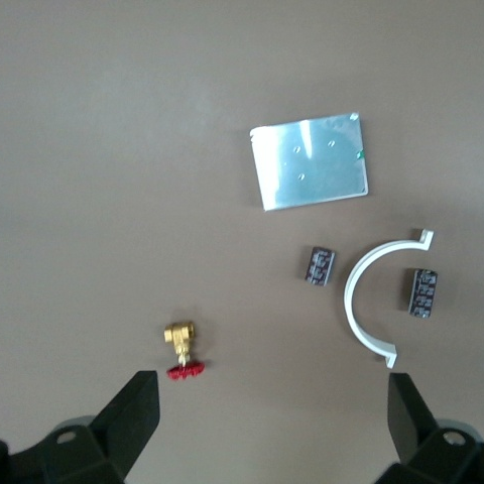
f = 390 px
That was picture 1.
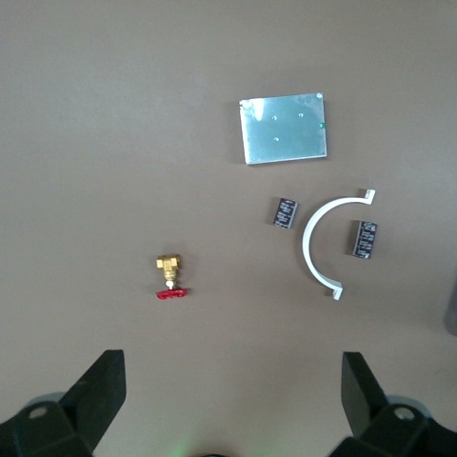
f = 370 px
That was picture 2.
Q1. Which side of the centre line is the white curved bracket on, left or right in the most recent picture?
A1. right

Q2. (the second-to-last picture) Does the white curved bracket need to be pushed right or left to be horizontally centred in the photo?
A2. left

